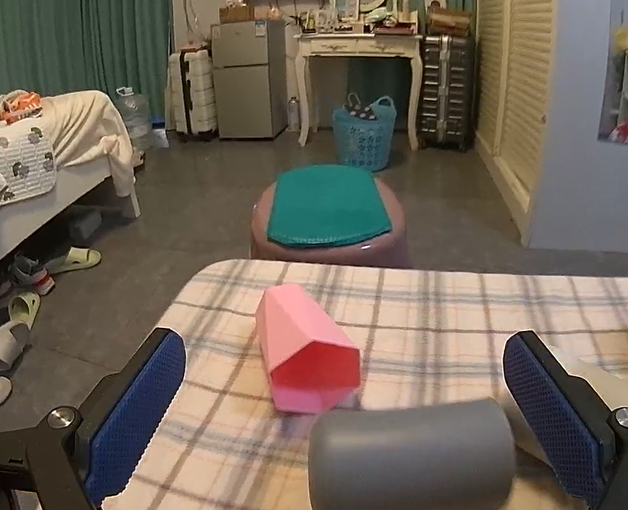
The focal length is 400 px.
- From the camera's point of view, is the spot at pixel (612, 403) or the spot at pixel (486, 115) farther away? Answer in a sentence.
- Of the spot at pixel (486, 115) and the spot at pixel (612, 403), the more distant from the viewpoint is the spot at pixel (486, 115).
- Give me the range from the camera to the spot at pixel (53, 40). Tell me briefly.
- The spot at pixel (53, 40) sits 239 cm from the camera.
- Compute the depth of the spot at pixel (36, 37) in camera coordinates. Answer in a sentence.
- In camera coordinates, the spot at pixel (36, 37) has a depth of 219 cm.
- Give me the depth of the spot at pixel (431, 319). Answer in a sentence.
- The spot at pixel (431, 319) is at a depth of 35 cm.
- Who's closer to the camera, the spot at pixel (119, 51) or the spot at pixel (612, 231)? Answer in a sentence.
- Between the spot at pixel (119, 51) and the spot at pixel (612, 231), the lens is nearest to the spot at pixel (612, 231).
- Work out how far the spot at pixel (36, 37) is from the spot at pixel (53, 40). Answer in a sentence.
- The distance of the spot at pixel (36, 37) from the spot at pixel (53, 40) is about 22 cm.
